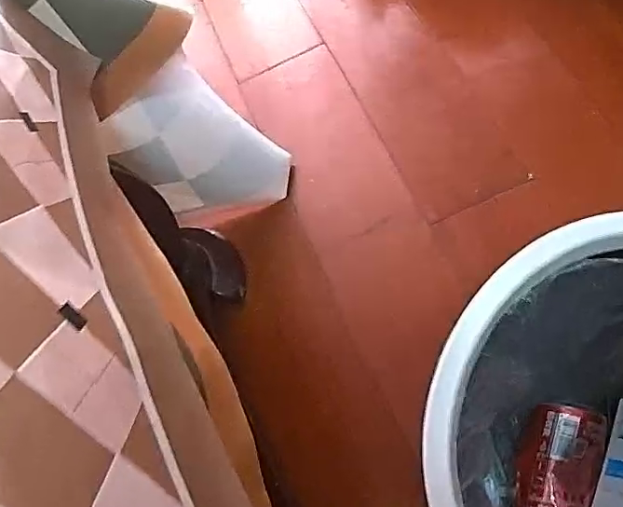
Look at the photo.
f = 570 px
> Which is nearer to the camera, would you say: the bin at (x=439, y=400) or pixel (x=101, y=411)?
pixel (x=101, y=411)
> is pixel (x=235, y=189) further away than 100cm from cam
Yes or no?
no
